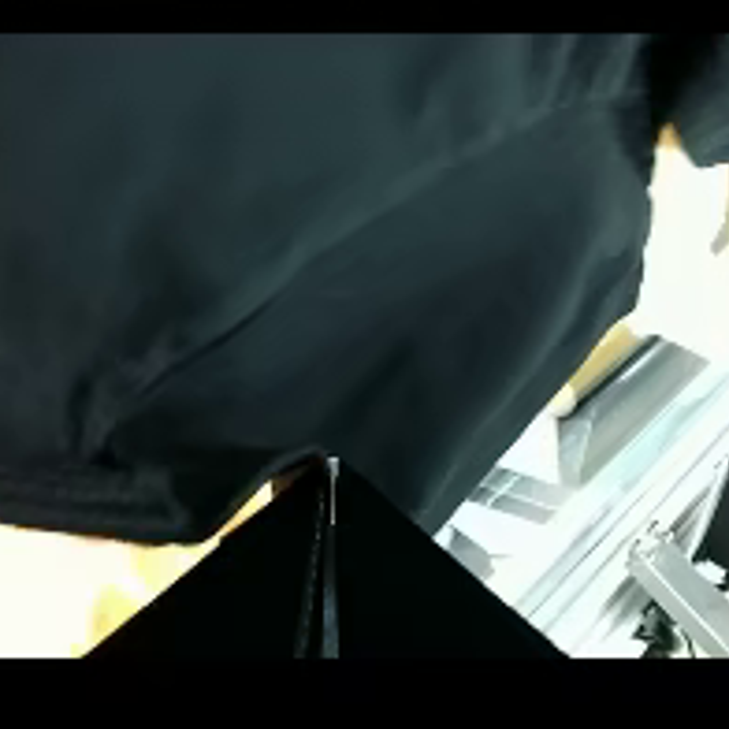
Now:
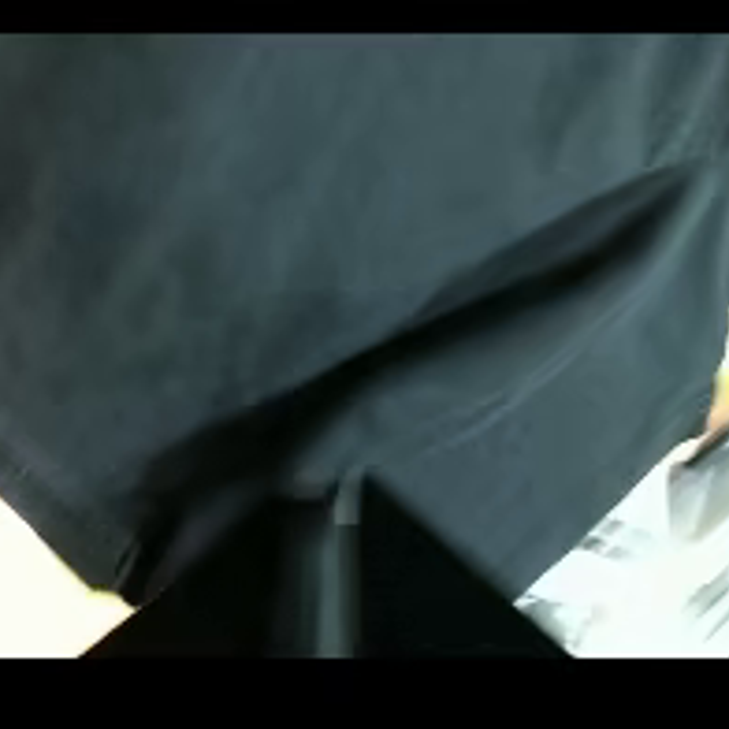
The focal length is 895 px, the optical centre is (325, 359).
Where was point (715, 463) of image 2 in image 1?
[596, 406]
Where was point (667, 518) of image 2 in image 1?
[557, 465]
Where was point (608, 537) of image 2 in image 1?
[495, 486]
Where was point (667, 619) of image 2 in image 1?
[553, 563]
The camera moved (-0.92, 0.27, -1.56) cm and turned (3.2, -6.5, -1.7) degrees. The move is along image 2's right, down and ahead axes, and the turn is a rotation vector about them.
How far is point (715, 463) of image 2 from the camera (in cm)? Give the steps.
In image 1: (596, 406)
Lens distortion: small
Corrected for the turn = (596, 406) rotated by (-3.2, 6.5, 1.7) degrees = (711, 469)
Parallax in y = 469 - 463 = 6 px, too small to triangulate
Depth ≈ 45.8 cm
